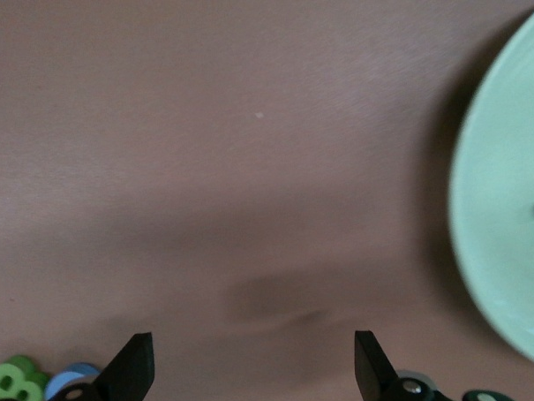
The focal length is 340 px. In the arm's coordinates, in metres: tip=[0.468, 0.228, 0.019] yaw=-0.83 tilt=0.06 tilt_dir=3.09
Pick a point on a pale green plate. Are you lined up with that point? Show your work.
Pale green plate: pixel (505, 167)
Where the gripper would land: (258, 314)
Offset right in the image ~ 0.124 m
Offset up in the image ~ 0.079 m
Image right, in the arm's axes = (cos(yaw), sin(yaw)) = (cos(-0.83), sin(-0.83)) = (0.675, -0.738)
Image up, in the arm's axes = (-sin(yaw), cos(yaw)) = (0.738, 0.675)
Move = offset right * image right + offset up * image up = 0.124 * (0.675, -0.738) + 0.079 * (0.738, 0.675) = (0.142, -0.038) m
Target = tip + move = (0.468, 0.228) + (0.142, -0.038) = (0.610, 0.190) m
Length of the move = sqrt(0.142**2 + (-0.038)**2) = 0.147 m
Lined up (within 0.02 m)? 0.147 >= 0.02, so no
